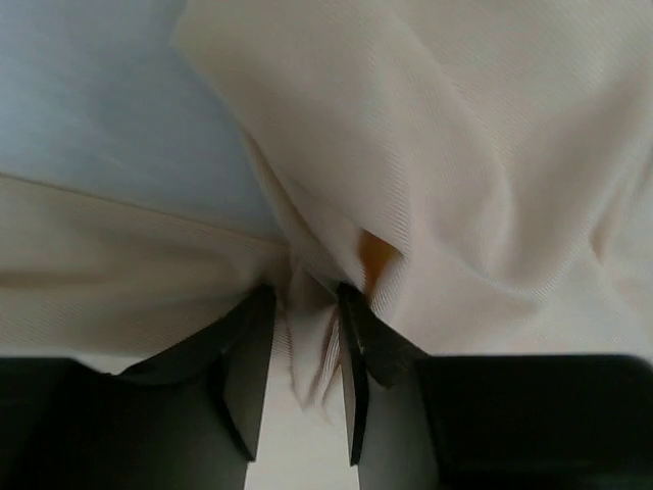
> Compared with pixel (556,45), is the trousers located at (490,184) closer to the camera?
No.
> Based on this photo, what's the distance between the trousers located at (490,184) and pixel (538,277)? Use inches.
About 1.7 inches.
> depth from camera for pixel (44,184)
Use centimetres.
About 11.0 centimetres.
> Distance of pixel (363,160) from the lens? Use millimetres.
About 106 millimetres.
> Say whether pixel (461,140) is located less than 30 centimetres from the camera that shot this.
Yes.
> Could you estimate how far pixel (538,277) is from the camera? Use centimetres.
About 14.2 centimetres.
